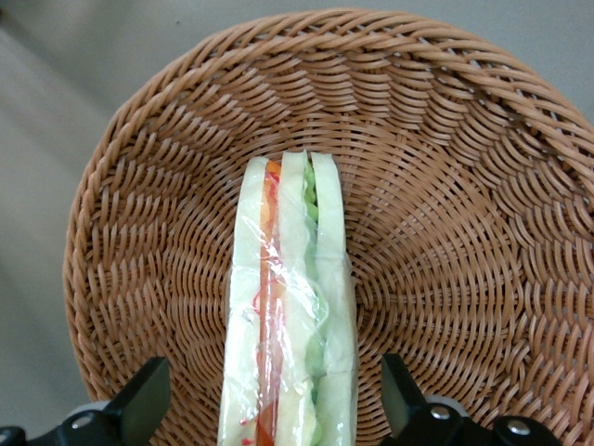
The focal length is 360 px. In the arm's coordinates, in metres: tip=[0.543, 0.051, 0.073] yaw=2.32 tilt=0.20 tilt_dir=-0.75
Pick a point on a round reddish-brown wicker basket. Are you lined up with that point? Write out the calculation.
Round reddish-brown wicker basket: at (445, 186)
Where the gripper would land: (273, 343)
Error right in the picture ≈ 0.082 m
Error up in the picture ≈ 0.067 m
Picture right, in the arm's axes = (cos(yaw), sin(yaw)) = (cos(2.32), sin(2.32)) = (-0.681, 0.732)
Picture up, in the arm's axes = (-sin(yaw), cos(yaw)) = (-0.732, -0.681)
Move = error right · picture right + error up · picture up = 0.082 · (-0.681, 0.732) + 0.067 · (-0.732, -0.681) = (-0.105, 0.014) m
Target = tip + move = (0.543, 0.051) + (-0.105, 0.014) = (0.438, 0.065) m
Distance to move = √((-0.105)² + 0.014²) = 0.106 m
Lined up (within 0.02 m)? 0.106 ≥ 0.02, so no
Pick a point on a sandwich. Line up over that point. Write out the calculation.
Sandwich: at (288, 316)
Where the gripper would land: (273, 343)
Error right in the picture ≈ 0.012 m
Error up in the picture ≈ 0.022 m
Picture right, in the arm's axes = (cos(yaw), sin(yaw)) = (cos(2.32), sin(2.32)) = (-0.681, 0.732)
Picture up, in the arm's axes = (-sin(yaw), cos(yaw)) = (-0.732, -0.681)
Move = error right · picture right + error up · picture up = 0.012 · (-0.681, 0.732) + 0.022 · (-0.732, -0.681) = (-0.024, -0.006) m
Target = tip + move = (0.543, 0.051) + (-0.024, -0.006) = (0.519, 0.045) m
Distance to move = √((-0.024)² + (-0.006)²) = 0.025 m
Lined up before moving (within 0.02 m)? 0.025 ≥ 0.02, so no
